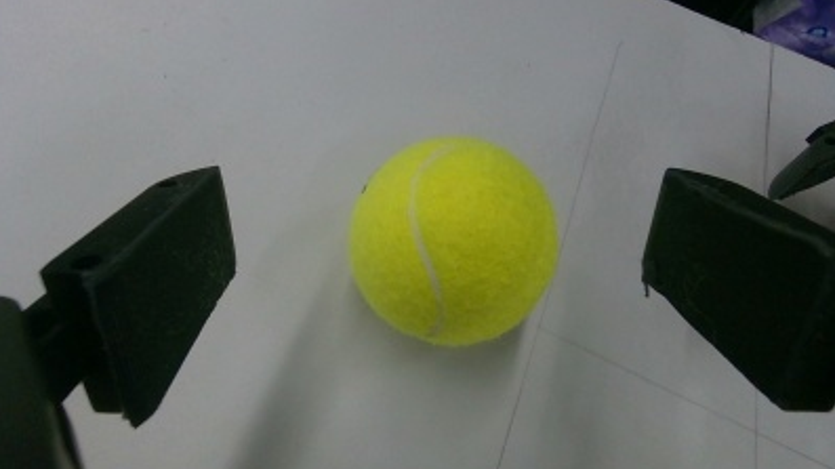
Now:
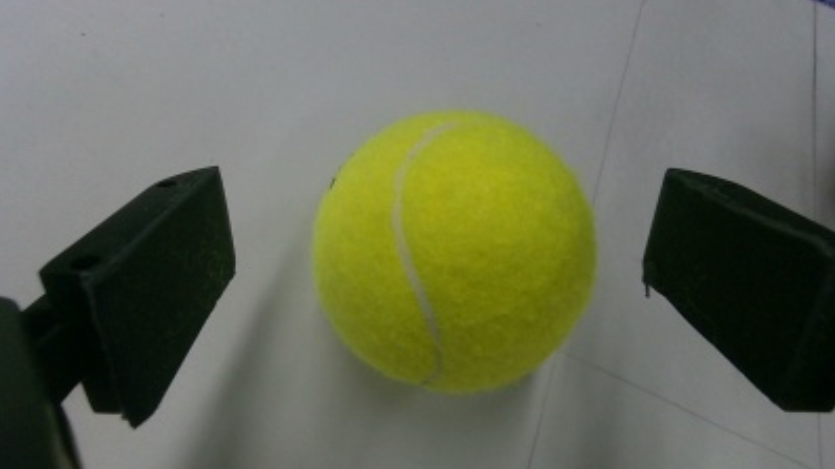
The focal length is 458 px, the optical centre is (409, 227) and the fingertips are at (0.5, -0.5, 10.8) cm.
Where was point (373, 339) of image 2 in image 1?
[393, 297]
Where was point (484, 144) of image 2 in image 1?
[473, 160]
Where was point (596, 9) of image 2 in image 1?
[579, 52]
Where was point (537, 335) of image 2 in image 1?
[510, 295]
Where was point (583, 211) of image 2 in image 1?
[545, 209]
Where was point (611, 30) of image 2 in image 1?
[591, 69]
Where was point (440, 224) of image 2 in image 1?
[441, 215]
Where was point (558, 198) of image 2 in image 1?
[526, 199]
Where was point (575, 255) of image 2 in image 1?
[537, 239]
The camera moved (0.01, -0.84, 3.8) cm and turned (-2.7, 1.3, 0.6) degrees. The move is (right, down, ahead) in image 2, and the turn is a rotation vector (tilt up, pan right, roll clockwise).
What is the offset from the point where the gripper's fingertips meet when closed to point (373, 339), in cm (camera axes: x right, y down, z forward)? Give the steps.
Same point in image 1: (393, 297)
Lens distortion: small
Without the rotation = (393, 297) rotated by (2.7, -1.3, -0.6) degrees = (383, 275)
Parallax in y = 275 - 339 = -64 px
Pixels from centre = 275 - 227 = 48 px
Depth = (focal length * move down - pixels from centre * move ahead) / parallax = (458 * (-0.84) - 48 * 3.8) / (-64) = (-384.72 - 182.4) / (-64) = -567.12 / (-64) = 8.9 cm
Right of the camera = (x - centre x) * depth / focal length = (373 - 409) * 8.9 / 458 = -0.7 cm
Down from the camera = (y - centre y) * depth / focal length = (339 - 227) * 8.9 / 458 = 2.2 cm
Offset = (right, down, depth) - fingertips = (-0.7, 2.2, 8.9) - (0.5, -0.5, 10.8) = (-1.2, 2.7, -1.9) cm
Between the fingers? no
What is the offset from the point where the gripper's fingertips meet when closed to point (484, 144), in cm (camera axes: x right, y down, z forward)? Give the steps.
Same point in image 1: (473, 160)
Lens distortion: small
Without the rotation = (473, 160) rotated by (2.7, -1.3, -0.6) degrees = (462, 137)
Parallax in x = 462 - 484 = -22 px
Pixels from centre = 462 - 409 = 53 px
Depth = (focal length * move right - pixels from centre * move ahead) / parallax = (458 * 0.01 - 53 * 3.8) / (-22) = (4.58 - 201.4) / (-22) = -196.82 / (-22) = 8.9 cm
Right of the camera = (x - centre x) * depth / focal length = (484 - 409) * 8.9 / 458 = 1.5 cm
Down from the camera = (y - centre y) * depth / focal length = (144 - 227) * 8.9 / 458 = -1.6 cm
Offset = (right, down, depth) - fingertips = (1.5, -1.6, 8.9) - (0.5, -0.5, 10.8) = (1.0, -1.1, -1.9) cm
Between the fingers? maybe
